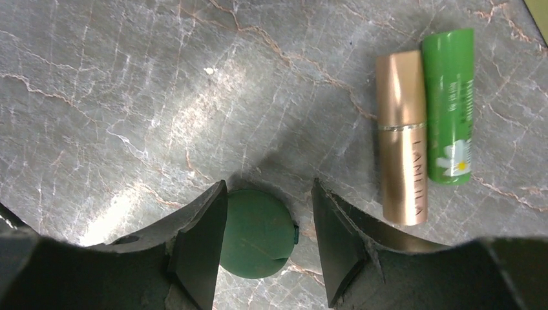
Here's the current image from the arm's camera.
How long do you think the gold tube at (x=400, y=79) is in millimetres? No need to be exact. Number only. 79
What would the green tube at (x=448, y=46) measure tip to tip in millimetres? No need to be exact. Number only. 66
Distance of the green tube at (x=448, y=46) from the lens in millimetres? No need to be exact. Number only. 113
